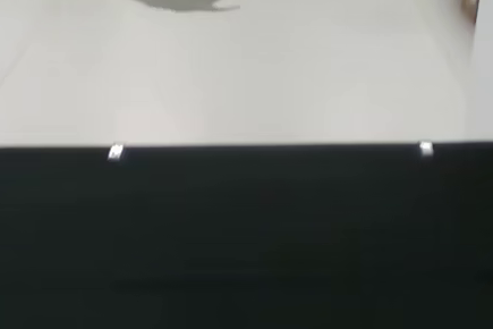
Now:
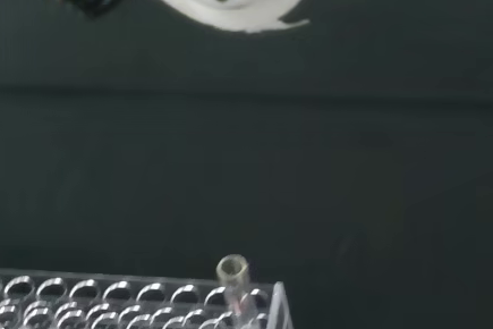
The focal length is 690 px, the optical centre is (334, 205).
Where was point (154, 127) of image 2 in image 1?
[28, 316]
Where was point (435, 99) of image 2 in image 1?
[268, 279]
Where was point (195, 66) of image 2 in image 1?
[64, 264]
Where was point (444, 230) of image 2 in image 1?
out of view
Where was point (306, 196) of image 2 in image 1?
out of view
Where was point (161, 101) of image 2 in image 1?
[34, 294]
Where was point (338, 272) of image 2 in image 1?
out of view
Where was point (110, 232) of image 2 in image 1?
out of view
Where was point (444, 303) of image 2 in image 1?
out of view
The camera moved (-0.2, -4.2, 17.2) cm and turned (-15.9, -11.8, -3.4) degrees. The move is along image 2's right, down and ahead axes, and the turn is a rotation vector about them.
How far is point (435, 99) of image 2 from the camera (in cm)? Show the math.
In image 1: (268, 279)
Lens distortion: small
Without the rotation = (268, 279) rotated by (15.9, 11.8, 3.4) degrees = (413, 86)
Shift in x = 413 - 435 = -22 px
Pixels from centre = 413 - 334 = 79 px
Depth = (focal length * move right - pixels from centre * move ahead) / shift = (690 * (-0.2) - 79 * 17.2) / (-22) = (-138 - 1358.8) / (-22) = -1496.8 / (-22) = 68.0 cm
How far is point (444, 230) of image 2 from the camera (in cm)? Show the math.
In image 1: out of view, so can't triangulate
Depth ≈ 57.7 cm
